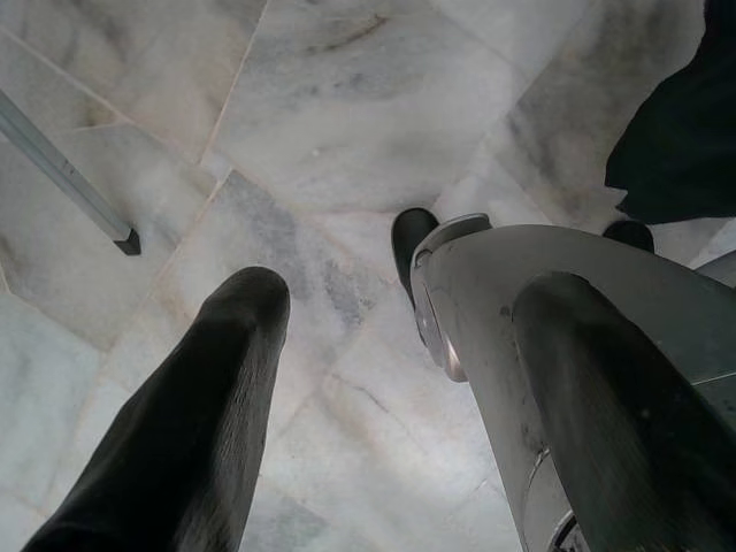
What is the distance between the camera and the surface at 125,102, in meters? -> About 0.574 meters
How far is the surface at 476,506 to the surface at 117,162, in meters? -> About 0.663 meters
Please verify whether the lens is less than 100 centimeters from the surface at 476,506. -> Yes
